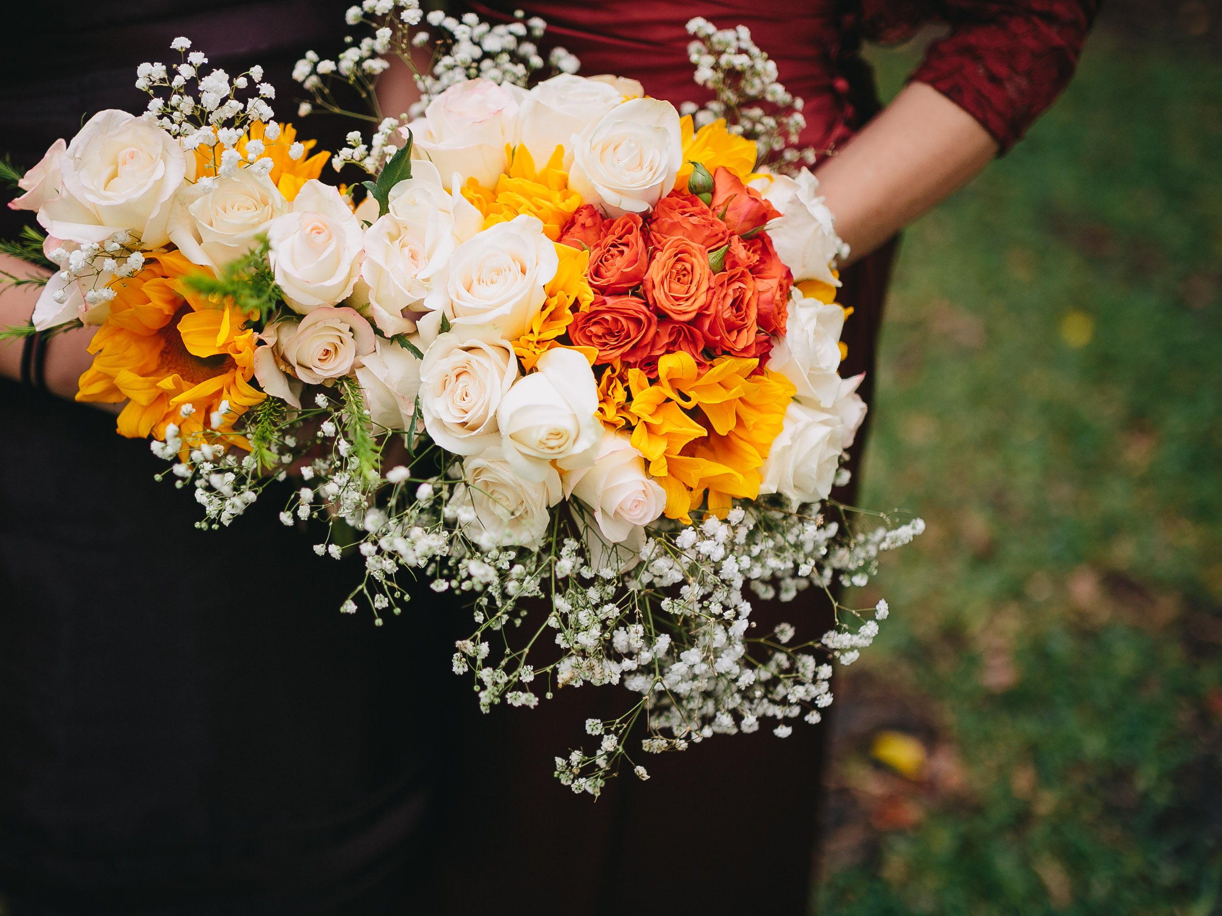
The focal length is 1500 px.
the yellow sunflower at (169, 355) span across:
8.9 cm
